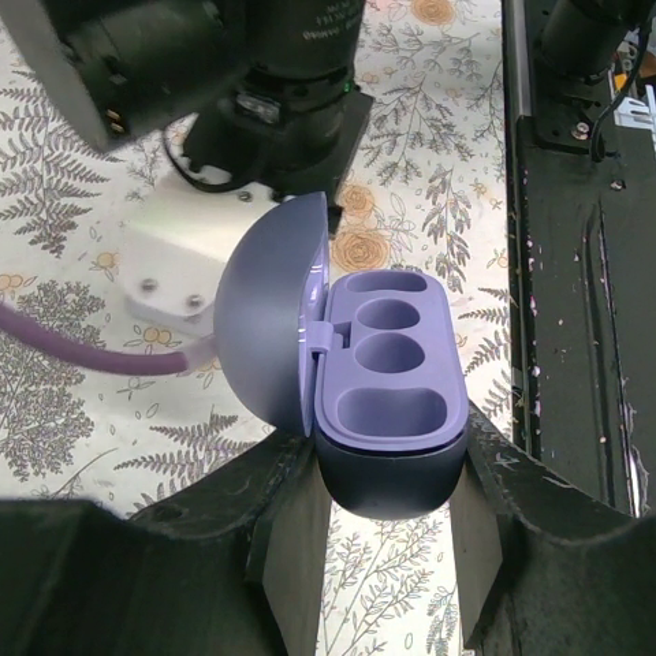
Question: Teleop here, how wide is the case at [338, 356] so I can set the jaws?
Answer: Just about 5.7 cm.

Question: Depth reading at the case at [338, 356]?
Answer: I'd say 11.1 cm.

